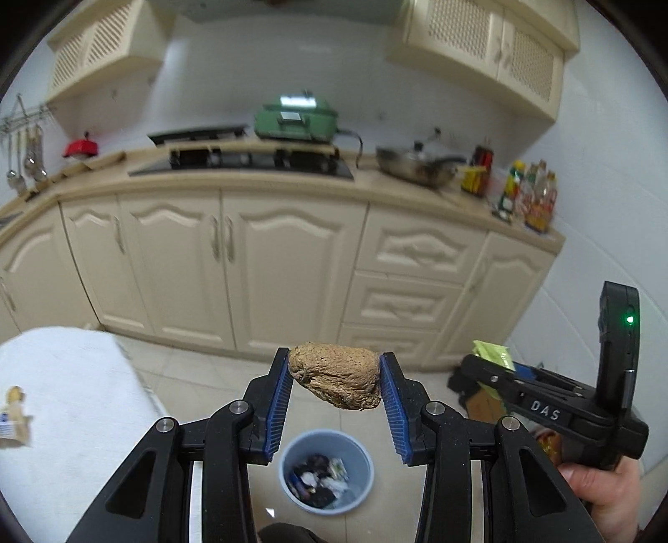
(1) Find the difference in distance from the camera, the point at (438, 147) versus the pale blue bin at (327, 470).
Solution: 0.370 m.
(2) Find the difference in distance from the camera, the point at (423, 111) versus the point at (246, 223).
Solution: 0.220 m.
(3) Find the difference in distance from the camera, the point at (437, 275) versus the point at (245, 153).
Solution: 0.161 m.
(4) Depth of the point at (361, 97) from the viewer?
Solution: 0.915 m.
